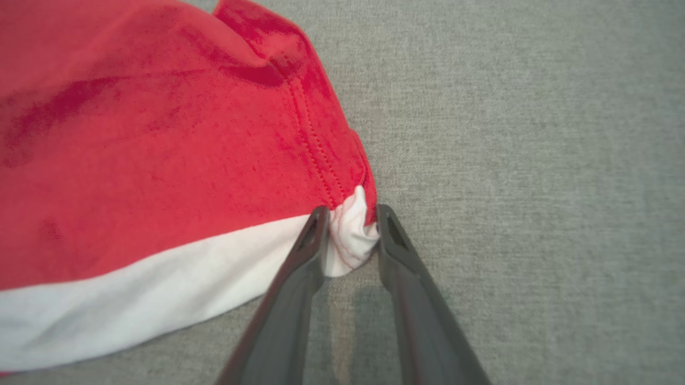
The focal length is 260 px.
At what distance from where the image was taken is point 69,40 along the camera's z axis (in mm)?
86

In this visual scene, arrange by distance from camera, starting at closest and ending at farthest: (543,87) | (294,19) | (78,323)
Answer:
1. (78,323)
2. (543,87)
3. (294,19)

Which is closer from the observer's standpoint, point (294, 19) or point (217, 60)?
point (217, 60)

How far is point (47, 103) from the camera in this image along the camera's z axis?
89 millimetres

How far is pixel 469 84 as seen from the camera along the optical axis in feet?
0.383

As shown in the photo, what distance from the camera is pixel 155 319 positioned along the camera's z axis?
8.7 centimetres

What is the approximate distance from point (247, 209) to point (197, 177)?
2.5cm

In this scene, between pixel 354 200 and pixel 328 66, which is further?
pixel 328 66

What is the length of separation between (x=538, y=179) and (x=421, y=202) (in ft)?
0.149

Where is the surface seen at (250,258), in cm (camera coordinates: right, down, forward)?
(-3.2, 2.3, 9.1)

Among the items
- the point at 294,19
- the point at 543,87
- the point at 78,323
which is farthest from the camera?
the point at 294,19

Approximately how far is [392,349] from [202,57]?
0.412 feet

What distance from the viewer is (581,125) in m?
0.106

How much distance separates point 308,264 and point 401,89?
88 mm

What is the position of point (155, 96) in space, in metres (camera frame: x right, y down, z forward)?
(-0.072, -0.037, 0.101)

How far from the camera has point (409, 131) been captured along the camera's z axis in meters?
0.110

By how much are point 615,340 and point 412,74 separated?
0.123m

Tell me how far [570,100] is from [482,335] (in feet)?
0.342

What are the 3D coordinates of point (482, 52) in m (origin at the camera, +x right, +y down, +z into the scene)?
(0.066, -0.066, 0.123)

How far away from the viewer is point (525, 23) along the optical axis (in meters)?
0.129

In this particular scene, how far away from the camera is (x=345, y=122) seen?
10.3cm

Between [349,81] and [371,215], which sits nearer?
[371,215]

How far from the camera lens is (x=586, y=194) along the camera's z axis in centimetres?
9.6
